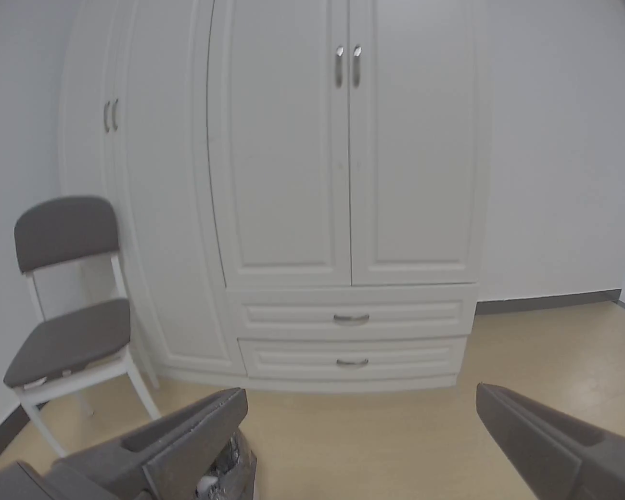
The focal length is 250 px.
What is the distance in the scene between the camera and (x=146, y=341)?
934 mm

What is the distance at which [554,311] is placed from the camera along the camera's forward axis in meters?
1.110

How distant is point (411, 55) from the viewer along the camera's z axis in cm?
52.7

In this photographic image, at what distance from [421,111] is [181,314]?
3.285 feet

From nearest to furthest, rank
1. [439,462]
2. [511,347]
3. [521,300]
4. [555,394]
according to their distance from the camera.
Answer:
[439,462] → [555,394] → [511,347] → [521,300]

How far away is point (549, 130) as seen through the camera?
2.903 ft

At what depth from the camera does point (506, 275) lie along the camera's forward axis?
114.4 cm

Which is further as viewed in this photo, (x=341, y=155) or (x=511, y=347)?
(x=511, y=347)

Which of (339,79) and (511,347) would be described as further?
(511,347)

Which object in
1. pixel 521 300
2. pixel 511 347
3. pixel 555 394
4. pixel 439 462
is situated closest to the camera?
pixel 439 462

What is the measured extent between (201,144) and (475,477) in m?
1.218

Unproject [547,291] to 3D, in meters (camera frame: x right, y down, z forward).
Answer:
(1.446, 0.241, 1.112)

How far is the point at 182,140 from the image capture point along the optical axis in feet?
2.261

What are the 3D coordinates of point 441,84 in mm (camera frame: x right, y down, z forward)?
(322, -444, 534)

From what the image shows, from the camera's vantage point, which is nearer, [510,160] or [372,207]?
[372,207]

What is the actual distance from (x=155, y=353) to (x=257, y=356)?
0.490 m

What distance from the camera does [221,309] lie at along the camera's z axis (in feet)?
2.679

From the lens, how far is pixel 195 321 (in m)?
0.852

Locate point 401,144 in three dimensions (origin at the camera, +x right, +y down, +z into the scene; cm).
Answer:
(22.6, -28.0, 59.8)

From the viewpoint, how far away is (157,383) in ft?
3.009

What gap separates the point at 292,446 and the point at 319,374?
26.3 cm

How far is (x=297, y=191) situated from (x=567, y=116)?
59.99 inches

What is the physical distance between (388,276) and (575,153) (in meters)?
1.395
